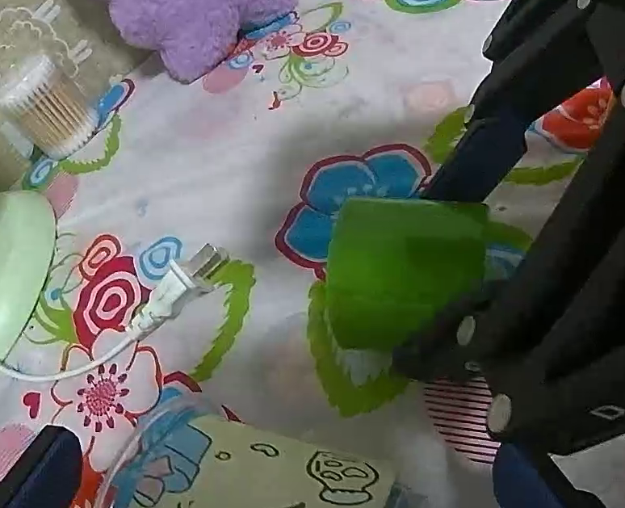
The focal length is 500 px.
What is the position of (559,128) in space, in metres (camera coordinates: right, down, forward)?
(0.113, -0.058, 0.202)

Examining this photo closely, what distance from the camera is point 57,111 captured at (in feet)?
1.07

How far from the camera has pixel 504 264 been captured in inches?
6.95

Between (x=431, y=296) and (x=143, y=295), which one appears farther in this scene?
(x=143, y=295)

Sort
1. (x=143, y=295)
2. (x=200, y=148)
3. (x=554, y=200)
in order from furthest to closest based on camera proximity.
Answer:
(x=200, y=148)
(x=143, y=295)
(x=554, y=200)

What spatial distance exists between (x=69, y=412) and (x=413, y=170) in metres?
0.20

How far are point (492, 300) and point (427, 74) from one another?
0.18 metres

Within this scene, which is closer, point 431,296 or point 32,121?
point 431,296

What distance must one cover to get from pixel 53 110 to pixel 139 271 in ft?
0.56

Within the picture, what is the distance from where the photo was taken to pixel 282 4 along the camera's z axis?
335 millimetres

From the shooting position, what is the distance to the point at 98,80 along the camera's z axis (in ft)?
1.24

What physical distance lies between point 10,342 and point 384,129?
24.4 centimetres

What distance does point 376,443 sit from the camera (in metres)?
0.16

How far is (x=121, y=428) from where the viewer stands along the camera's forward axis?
19.8cm

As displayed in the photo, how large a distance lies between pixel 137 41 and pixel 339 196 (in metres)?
0.21

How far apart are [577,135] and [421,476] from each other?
0.16 metres

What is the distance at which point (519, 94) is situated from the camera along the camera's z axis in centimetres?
13.0

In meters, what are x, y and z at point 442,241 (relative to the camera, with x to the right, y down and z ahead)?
(0.037, -0.004, 0.139)

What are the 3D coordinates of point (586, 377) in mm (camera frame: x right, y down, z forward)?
(42, 18, 65)

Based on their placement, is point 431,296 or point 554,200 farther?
point 554,200

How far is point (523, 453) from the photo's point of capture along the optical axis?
0.313 feet

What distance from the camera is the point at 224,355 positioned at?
0.20 meters

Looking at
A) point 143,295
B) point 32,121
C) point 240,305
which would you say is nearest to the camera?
point 240,305
